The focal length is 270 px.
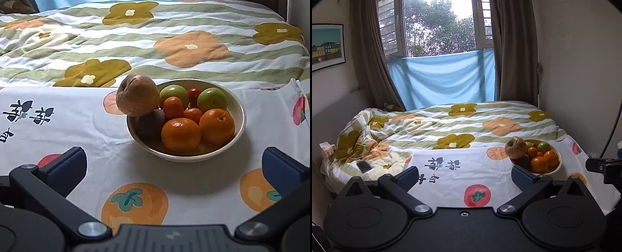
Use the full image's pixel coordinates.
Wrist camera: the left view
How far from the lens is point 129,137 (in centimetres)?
48.3

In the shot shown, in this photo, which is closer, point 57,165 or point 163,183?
point 57,165

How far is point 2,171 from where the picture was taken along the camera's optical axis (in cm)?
43.8

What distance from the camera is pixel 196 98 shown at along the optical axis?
50.0 centimetres

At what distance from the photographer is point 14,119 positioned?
540mm

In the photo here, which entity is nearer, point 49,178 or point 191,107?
point 49,178

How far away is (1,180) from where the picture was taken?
8.6 centimetres

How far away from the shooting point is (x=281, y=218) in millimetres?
64

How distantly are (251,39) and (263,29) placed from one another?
0.119 m

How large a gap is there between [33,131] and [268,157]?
0.488 metres

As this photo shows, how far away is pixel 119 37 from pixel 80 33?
0.230 meters

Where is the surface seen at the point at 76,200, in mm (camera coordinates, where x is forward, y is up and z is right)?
(397, -115, -118)

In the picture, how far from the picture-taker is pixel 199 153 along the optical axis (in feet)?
1.420

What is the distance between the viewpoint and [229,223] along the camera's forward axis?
35.2 centimetres

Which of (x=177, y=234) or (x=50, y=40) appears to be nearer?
(x=177, y=234)

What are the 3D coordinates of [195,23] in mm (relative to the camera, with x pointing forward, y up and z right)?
(1193, 472, 185)

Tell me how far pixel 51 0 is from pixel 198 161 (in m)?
1.795

